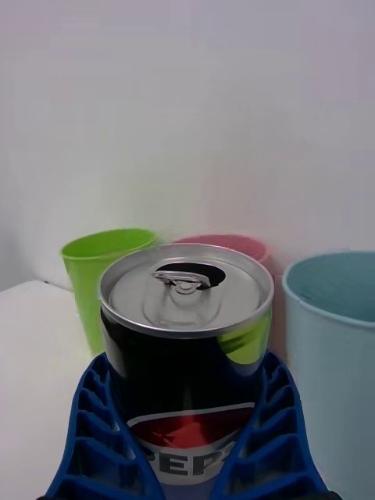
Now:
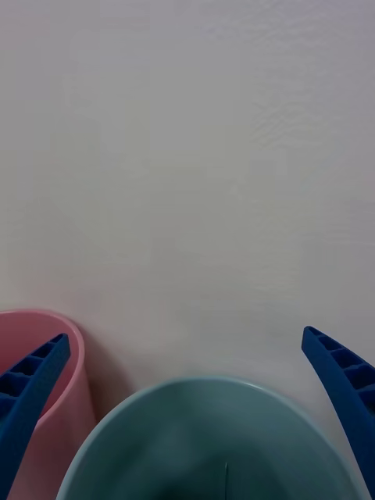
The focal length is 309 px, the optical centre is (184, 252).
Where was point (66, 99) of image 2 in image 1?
[268, 93]
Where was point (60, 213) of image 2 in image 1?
[253, 163]
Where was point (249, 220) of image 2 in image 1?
out of view
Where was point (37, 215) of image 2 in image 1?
[236, 167]
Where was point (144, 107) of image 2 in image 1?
[318, 89]
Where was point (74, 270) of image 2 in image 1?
[257, 200]
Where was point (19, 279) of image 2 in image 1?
[214, 214]
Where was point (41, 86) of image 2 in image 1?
[252, 89]
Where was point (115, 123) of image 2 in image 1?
[298, 102]
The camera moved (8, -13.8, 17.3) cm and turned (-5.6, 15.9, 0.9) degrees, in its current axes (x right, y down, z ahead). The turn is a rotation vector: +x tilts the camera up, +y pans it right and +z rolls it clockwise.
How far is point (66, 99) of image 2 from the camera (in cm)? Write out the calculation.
Same point in image 1: (268, 93)
Lens distortion: small
With the camera's turn undone = (268, 93) rotated by (5.6, -15.9, -0.9) degrees = (180, 58)
Shift in x = 180 - 66 = 114 px
Pixels from centre = 180 - 184 = -4 px
Depth = (focal length * move right - pixels from centre * move ahead) / shift = (309 * 8 - (-4) * 17.3) / 114 = (2472 - (-69.2)) / 114 = 2541.2 / 114 = 22.3 cm
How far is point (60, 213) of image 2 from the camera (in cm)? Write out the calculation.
Same point in image 1: (253, 163)
Lens distortion: small
With the camera's turn undone = (253, 163) rotated by (5.6, -15.9, -0.9) degrees = (165, 131)
Shift in x = 165 - 60 = 105 px
Pixels from centre = 165 - 184 = -19 px
Depth = (focal length * move right - pixels from centre * move ahead) / shift = (309 * 8 - (-19) * 17.3) / 105 = (2472 - (-328.7)) / 105 = 2800.7 / 105 = 26.7 cm
